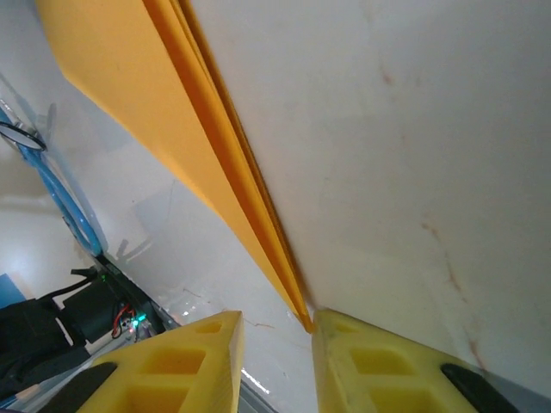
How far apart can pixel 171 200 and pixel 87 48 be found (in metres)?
0.063

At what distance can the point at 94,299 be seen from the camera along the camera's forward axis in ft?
1.293

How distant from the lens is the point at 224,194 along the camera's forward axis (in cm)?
9.2

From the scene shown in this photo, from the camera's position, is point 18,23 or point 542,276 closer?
point 542,276

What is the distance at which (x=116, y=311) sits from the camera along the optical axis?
0.403m

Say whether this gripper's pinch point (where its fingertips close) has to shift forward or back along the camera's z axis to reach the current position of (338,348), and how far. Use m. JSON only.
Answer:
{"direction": "back", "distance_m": 0.024}

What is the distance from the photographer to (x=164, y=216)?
161 millimetres

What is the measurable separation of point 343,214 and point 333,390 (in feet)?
0.113

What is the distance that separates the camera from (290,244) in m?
0.088

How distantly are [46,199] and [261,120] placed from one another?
0.686 m

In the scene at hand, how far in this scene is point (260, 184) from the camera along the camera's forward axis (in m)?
0.082

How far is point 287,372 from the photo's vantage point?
0.467ft

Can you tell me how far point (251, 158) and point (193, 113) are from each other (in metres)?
0.019

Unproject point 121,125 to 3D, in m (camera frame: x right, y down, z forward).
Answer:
(-0.061, -0.033, 0.134)

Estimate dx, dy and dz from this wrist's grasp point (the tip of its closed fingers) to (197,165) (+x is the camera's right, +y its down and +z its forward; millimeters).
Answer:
(-23, -45, 4)

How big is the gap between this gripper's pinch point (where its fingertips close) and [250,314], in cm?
4.7

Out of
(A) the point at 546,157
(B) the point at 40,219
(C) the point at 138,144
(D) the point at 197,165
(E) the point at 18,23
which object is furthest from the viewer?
(B) the point at 40,219

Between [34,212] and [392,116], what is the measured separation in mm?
720

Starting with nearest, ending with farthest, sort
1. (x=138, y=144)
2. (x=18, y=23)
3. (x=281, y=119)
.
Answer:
(x=281, y=119), (x=138, y=144), (x=18, y=23)

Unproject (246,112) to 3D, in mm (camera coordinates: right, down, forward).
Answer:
(-6, -20, 73)

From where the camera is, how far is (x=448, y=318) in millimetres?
61

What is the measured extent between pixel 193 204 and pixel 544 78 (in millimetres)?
108

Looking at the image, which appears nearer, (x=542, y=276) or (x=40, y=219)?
(x=542, y=276)

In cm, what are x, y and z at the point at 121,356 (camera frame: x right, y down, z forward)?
(-3.1, 3.0, 6.7)

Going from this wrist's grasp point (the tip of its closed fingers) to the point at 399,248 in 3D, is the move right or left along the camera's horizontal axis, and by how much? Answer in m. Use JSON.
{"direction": "right", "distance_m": 0.021}

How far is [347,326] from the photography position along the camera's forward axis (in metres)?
0.080

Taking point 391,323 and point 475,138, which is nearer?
point 475,138
